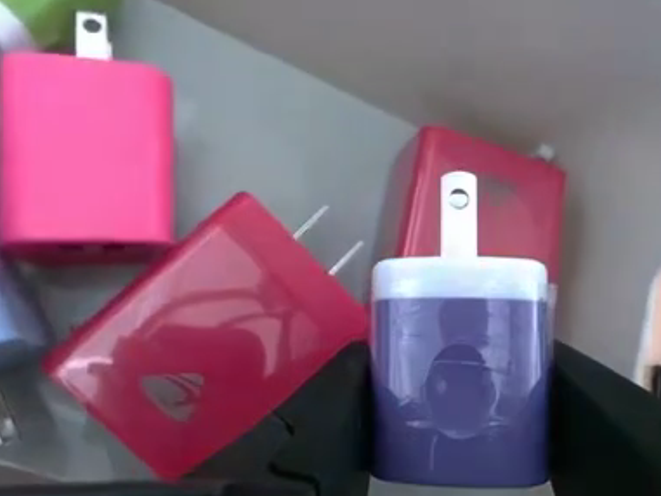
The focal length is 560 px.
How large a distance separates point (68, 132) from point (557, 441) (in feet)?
0.351

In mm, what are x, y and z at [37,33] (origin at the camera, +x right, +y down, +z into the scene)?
(-63, -46, 130)

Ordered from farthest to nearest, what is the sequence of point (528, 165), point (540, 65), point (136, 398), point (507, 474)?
1. point (528, 165)
2. point (540, 65)
3. point (136, 398)
4. point (507, 474)

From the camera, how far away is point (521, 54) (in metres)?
0.133

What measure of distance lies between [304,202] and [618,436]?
0.115 m

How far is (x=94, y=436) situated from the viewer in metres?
0.142

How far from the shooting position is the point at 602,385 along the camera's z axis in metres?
0.077

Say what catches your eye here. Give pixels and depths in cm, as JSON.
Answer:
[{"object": "dark red charger", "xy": [207, 356], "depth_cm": 11.6}, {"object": "pink charger", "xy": [85, 155], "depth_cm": 11.7}]

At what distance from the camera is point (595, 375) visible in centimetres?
8.1

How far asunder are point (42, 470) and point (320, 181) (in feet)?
0.332

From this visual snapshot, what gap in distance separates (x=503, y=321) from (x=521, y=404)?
1.3 cm

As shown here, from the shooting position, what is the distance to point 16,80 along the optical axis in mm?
117

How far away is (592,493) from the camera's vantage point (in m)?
0.073

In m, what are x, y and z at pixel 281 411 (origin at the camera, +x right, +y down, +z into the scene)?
(-0.006, 0.022, 0.076)

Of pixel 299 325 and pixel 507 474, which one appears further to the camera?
pixel 299 325

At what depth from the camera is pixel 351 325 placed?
0.409 feet

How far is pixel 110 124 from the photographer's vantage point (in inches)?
4.71

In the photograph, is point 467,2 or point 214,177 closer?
point 467,2
